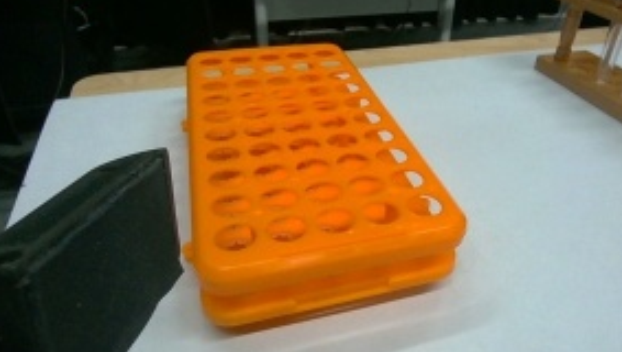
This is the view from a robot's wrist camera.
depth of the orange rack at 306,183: 247 millimeters
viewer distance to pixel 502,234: 281 millimeters
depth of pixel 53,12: 1307 millimeters
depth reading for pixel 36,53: 1326 millimeters
